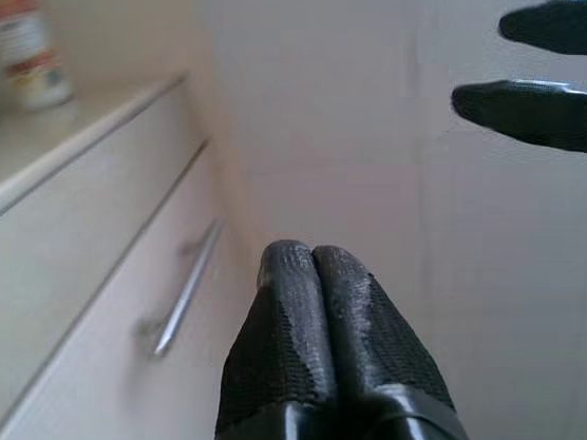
Tell me how far it is between pixel (341, 140) and pixel (69, 435). Measure in centimetres. Answer in a sentence.
They're about 34.8 centimetres apart.
Pixel (73, 207) closer than 20 centimetres to the lens? Yes or no?
No
distance camera pixel (224, 45)
Measure in centimetres. Tell me briefly.
41.8 centimetres or so.
what depth is pixel (50, 177) at
Measure in centimetres. Tell me briefly.
Looks like 23.9 centimetres.
What depth would a depth sensor at the camera report for pixel (69, 435)? Measure in centimetres. Answer in a sentence.
It's 22.9 centimetres away.
If I drew a straight line from pixel (73, 207) to pixel (50, 177), how long would it be? Measure in centimetres. Answer in a sentence.
I get 2.3 centimetres.
